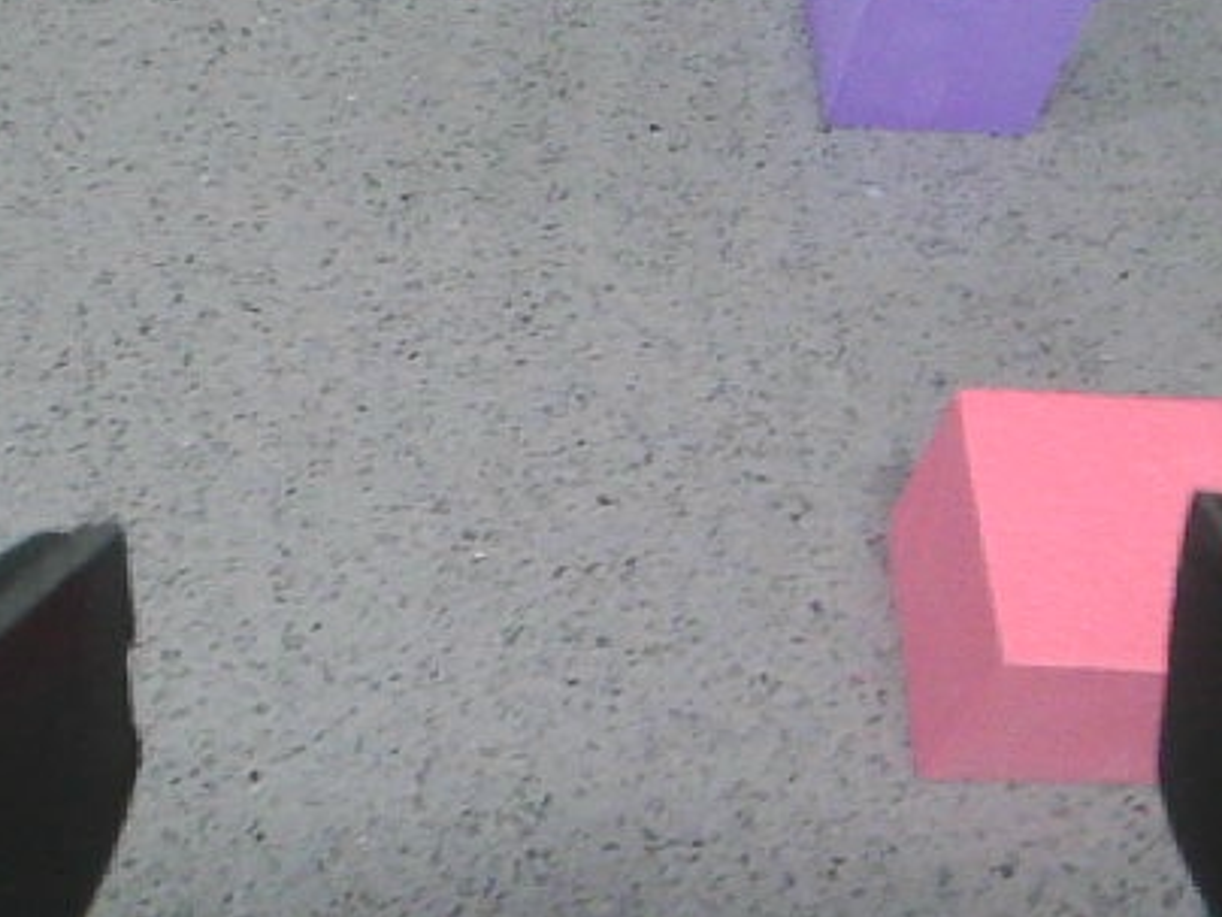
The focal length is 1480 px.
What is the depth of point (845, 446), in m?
0.36
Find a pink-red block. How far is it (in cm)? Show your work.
Location: (1045, 506)
Edge pixels: (1069, 778), (1082, 394)
Span in pixels = √((1082 − 1069)² + (778 − 394)²) = 384 px
Physical span ≈ 7.9 cm
Distance from the camera = focal length × physical span / span in pixels = 1480 × 7.9 / 384 = 30.4 cm
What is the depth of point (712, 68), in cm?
43.3
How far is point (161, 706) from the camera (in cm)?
30.1
